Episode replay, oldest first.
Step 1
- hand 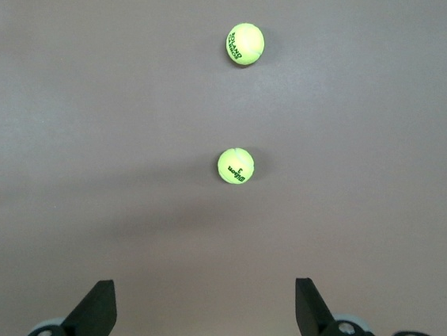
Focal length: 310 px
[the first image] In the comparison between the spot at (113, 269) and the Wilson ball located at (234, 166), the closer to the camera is the Wilson ball located at (234, 166).
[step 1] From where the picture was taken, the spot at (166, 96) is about 60.1 centimetres away.
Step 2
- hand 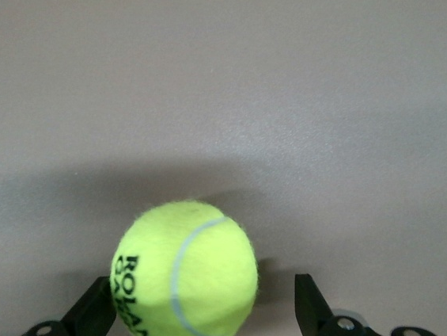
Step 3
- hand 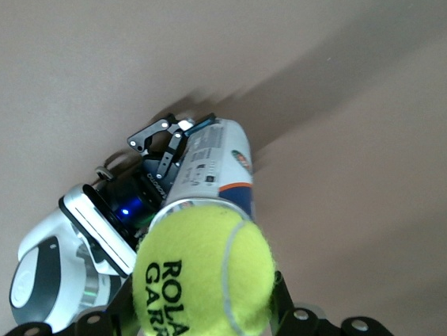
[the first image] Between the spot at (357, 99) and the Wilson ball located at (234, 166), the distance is 27.2 centimetres.
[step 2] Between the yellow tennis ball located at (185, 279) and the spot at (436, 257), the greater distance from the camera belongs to the spot at (436, 257).
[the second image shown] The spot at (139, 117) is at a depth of 17.4 centimetres.
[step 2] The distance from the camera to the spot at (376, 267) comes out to 17.6 centimetres.
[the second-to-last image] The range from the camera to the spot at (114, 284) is 12.3 centimetres.
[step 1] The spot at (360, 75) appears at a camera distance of 58.1 centimetres.
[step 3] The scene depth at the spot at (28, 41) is 35.2 centimetres.
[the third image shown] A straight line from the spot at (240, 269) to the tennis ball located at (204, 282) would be 1.6 centimetres long.
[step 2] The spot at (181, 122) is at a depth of 17.5 centimetres.
